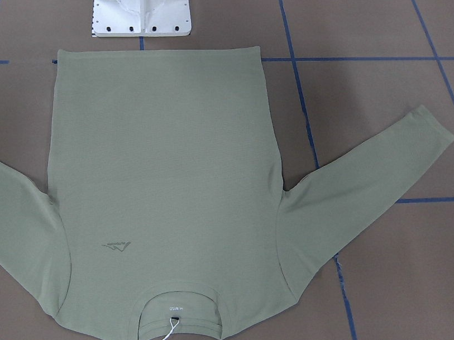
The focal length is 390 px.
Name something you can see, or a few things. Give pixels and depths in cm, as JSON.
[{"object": "olive green long-sleeve shirt", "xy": [165, 179], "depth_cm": 86.0}]
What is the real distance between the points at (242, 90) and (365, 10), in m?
0.48
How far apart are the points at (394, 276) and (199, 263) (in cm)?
40.5
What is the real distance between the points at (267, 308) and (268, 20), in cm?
75.5
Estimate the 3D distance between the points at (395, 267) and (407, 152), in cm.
28.3
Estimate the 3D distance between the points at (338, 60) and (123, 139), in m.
0.61
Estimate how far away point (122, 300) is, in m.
0.75
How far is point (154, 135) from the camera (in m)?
0.91
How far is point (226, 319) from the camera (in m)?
0.74
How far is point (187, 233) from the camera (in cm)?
81.2
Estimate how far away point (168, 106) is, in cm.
94.0
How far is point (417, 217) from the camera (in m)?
0.85
